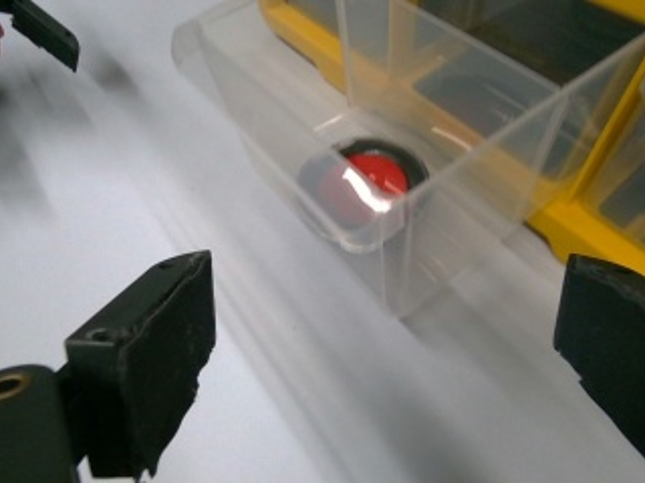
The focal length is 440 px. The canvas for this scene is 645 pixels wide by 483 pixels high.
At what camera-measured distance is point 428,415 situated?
17.5cm

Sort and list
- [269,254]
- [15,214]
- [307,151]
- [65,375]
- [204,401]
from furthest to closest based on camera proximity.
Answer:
1. [15,214]
2. [269,254]
3. [204,401]
4. [307,151]
5. [65,375]

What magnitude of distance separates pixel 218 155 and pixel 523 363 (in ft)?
0.655

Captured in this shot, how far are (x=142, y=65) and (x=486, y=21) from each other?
0.790ft

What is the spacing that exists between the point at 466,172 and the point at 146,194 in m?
0.195

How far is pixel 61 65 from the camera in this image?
0.337 m

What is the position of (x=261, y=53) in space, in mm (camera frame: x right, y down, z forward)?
(-30, -93, 217)

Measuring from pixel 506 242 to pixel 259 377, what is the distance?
13.5 cm

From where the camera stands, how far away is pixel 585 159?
0.566ft

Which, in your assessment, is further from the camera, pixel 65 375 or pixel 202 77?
pixel 202 77

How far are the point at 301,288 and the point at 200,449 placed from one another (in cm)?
8.0

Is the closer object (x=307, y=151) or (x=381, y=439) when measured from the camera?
(x=307, y=151)

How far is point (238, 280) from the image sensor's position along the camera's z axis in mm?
219

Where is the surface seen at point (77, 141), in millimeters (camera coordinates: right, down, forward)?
(-158, -65, 289)

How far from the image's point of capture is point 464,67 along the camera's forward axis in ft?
0.528

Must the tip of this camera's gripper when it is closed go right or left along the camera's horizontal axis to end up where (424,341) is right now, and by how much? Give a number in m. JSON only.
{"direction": "right", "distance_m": 0.031}

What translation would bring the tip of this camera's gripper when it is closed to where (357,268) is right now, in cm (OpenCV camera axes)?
(0.3, 0.7, 10.2)

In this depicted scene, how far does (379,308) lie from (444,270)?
36 millimetres

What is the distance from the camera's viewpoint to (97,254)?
0.238m

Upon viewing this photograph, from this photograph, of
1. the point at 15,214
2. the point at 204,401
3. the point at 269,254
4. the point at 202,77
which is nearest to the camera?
the point at 202,77

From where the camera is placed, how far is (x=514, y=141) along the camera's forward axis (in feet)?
0.422

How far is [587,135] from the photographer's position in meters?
0.156

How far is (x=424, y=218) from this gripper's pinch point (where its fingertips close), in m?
0.030

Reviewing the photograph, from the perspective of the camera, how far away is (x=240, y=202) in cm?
24.6

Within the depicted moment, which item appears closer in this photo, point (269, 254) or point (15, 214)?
point (269, 254)

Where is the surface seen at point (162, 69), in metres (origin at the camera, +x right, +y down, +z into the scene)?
(-0.116, -0.125, 0.321)

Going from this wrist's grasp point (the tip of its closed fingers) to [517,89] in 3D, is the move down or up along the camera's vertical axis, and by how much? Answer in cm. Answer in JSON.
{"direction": "up", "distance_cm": 5.8}
